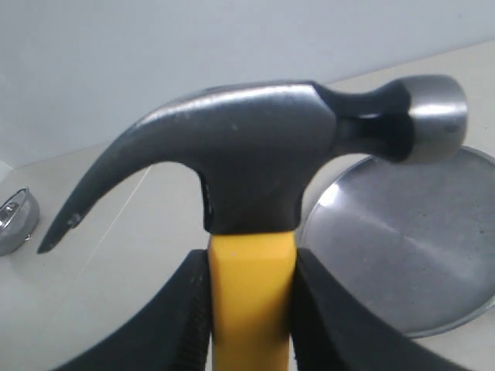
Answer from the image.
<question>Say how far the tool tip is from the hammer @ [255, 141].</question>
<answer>2.1 in.</answer>
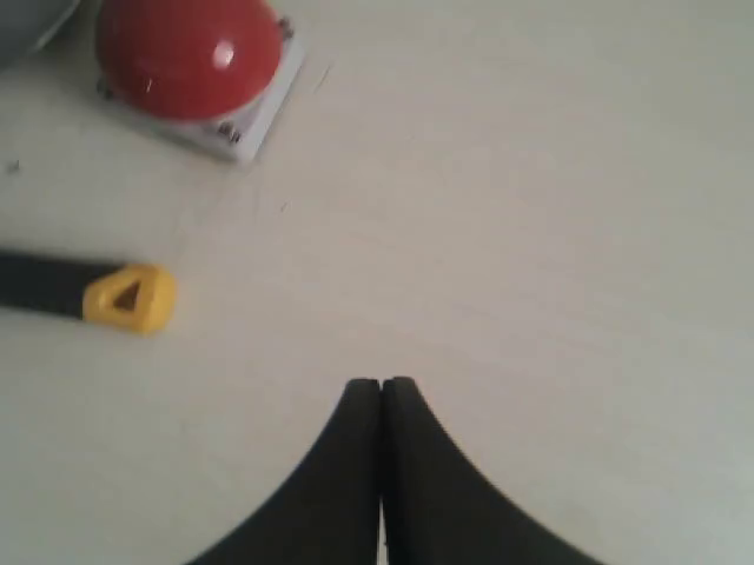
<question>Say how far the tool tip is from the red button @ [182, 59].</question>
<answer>8.3 in.</answer>
